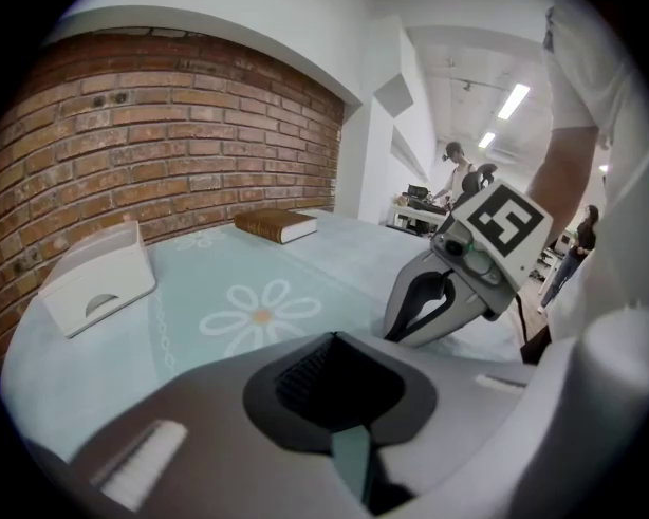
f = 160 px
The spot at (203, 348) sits 5.4 in from the camera.
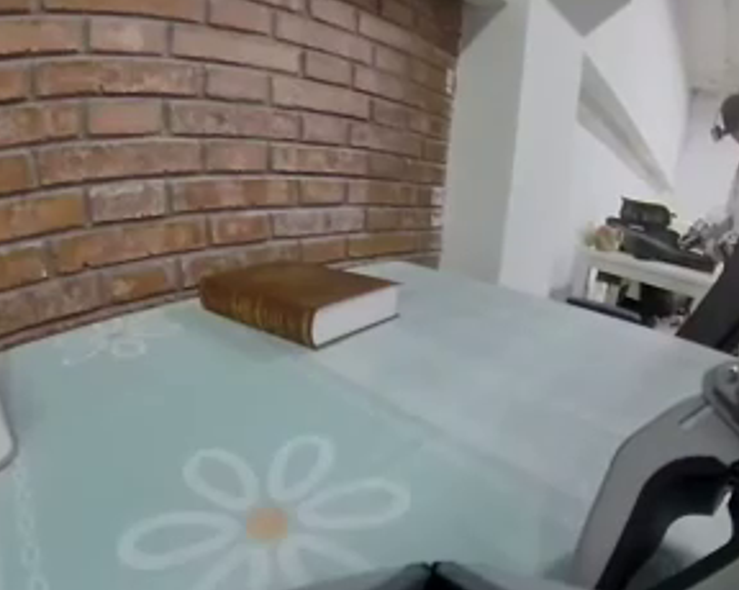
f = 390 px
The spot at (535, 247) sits 42.6 in from the camera.
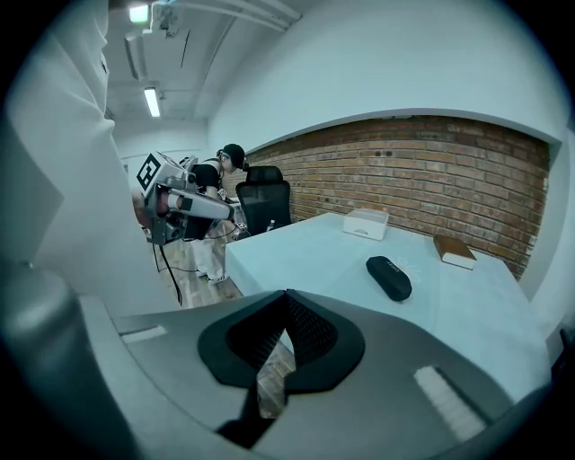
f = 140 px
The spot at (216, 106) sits 93.2 in from the camera.
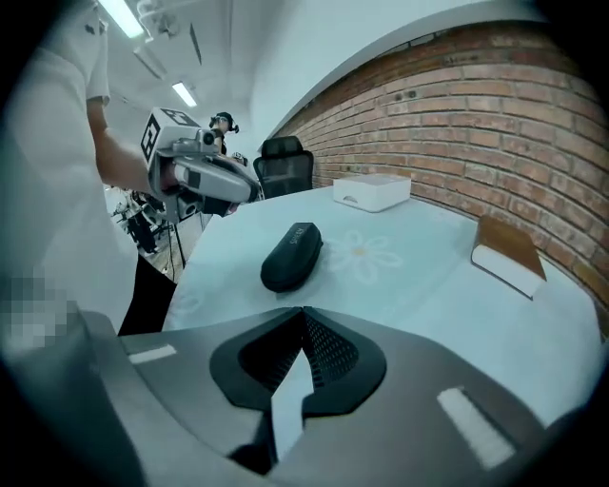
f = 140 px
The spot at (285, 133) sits 67.8 in from the camera.
